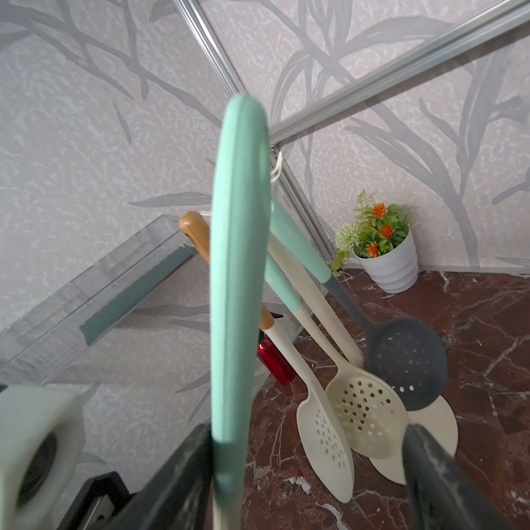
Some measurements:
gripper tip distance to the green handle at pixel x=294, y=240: 18 centimeters.
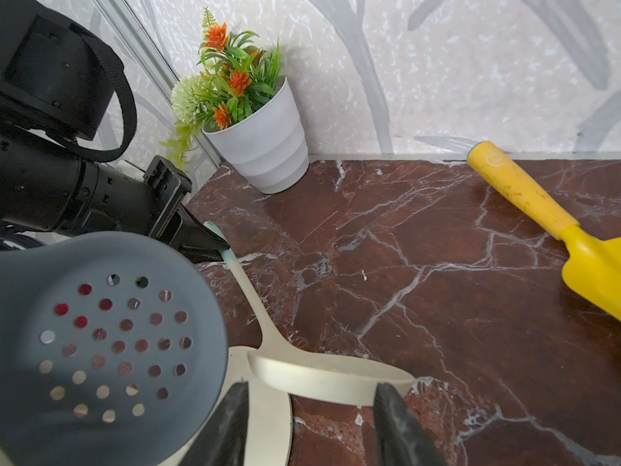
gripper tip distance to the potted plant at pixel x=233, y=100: 32 centimeters.
